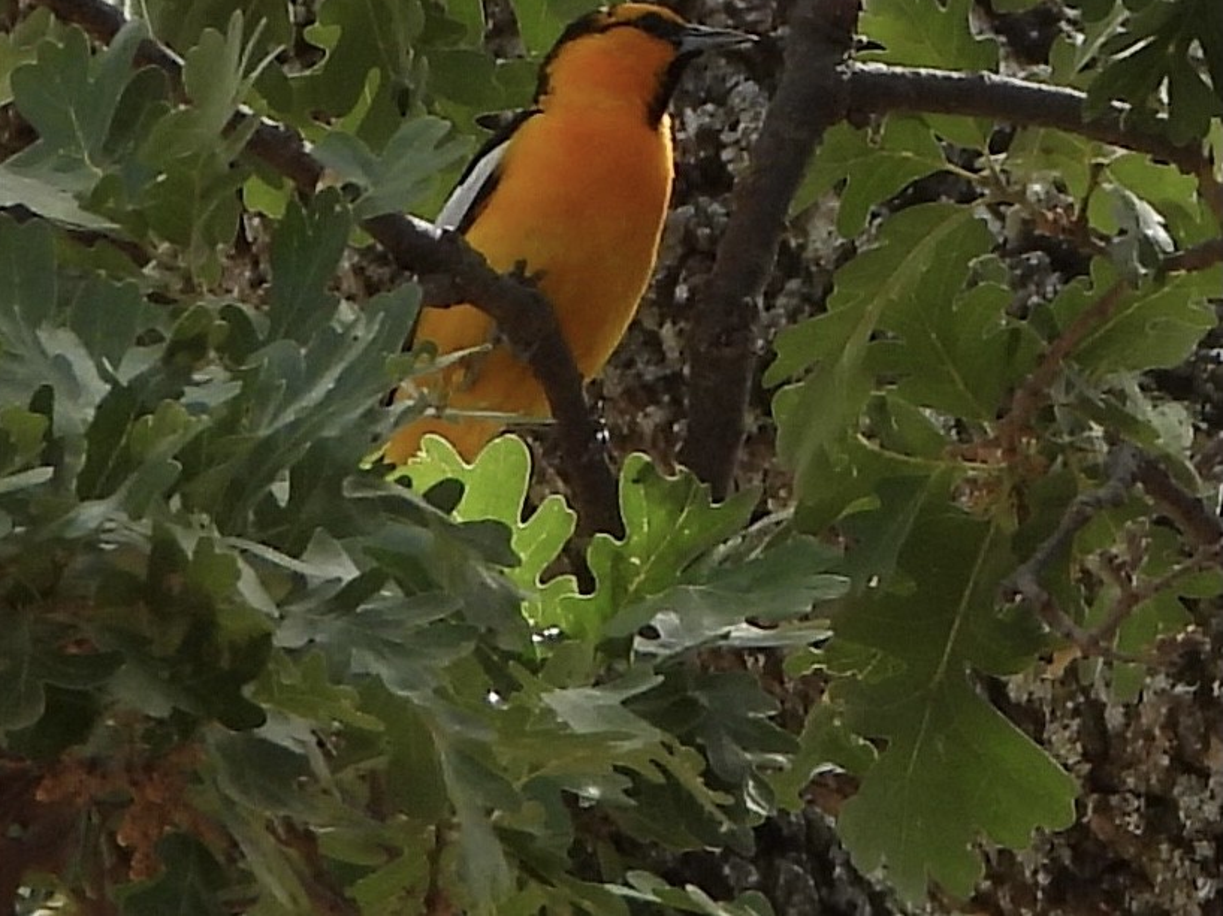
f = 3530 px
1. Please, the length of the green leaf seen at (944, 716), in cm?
About 7.5 centimeters, I think.
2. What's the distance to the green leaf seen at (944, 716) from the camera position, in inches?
Somewhere near 26.9 inches.
